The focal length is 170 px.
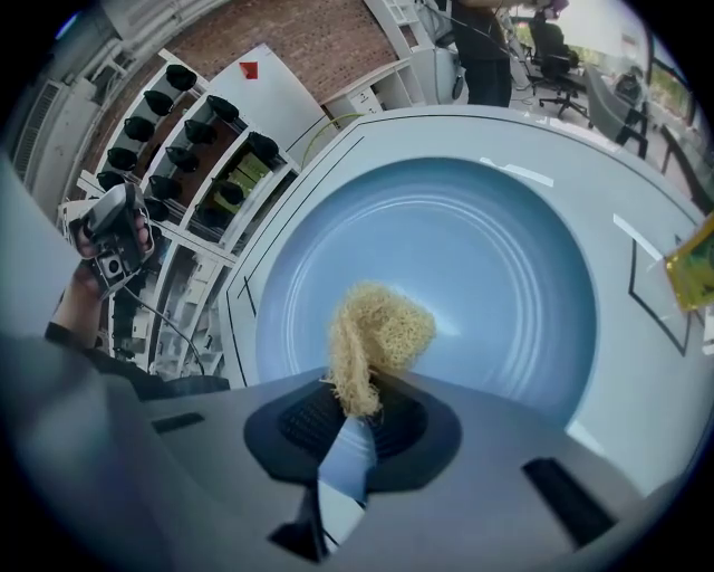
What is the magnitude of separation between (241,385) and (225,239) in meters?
1.598

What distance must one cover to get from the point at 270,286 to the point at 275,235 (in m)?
0.159

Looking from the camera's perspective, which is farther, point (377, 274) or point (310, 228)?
point (310, 228)

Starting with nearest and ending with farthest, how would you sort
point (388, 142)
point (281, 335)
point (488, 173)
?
1. point (488, 173)
2. point (281, 335)
3. point (388, 142)

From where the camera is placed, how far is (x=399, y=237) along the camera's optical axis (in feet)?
0.460

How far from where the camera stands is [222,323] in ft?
0.987

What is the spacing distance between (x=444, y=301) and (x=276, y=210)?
1.214ft

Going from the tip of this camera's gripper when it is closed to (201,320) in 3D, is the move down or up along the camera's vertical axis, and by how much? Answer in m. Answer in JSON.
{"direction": "down", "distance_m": 0.345}

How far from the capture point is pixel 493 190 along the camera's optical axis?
0.089 m

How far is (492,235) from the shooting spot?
9.4 centimetres

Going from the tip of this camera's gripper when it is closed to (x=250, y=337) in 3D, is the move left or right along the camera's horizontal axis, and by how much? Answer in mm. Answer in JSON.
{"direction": "left", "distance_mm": 150}

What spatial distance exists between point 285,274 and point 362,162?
8.02 inches

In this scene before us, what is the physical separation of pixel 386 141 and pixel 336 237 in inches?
7.66

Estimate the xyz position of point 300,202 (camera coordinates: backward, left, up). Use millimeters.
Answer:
(-283, 99, 145)

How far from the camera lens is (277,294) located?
17.6 cm

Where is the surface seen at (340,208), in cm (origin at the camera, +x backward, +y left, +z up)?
(-17.2, 1.5, 8.0)

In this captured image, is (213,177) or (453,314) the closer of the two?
(453,314)

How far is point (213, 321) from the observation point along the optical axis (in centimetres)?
138.9

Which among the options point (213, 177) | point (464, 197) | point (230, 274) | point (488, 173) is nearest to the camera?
point (488, 173)

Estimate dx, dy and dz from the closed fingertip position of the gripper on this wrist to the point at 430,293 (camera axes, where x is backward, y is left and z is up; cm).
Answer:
(-0.6, -5.9, 4.6)

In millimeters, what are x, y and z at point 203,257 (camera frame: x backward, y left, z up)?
(-1153, 1295, 215)

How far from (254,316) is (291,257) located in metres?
0.126

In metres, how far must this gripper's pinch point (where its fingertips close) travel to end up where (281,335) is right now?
0.088

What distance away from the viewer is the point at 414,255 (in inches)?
5.07

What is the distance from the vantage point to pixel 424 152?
17.0 cm

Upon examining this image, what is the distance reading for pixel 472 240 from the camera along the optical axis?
10.3cm

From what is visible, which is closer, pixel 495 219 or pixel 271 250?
pixel 495 219
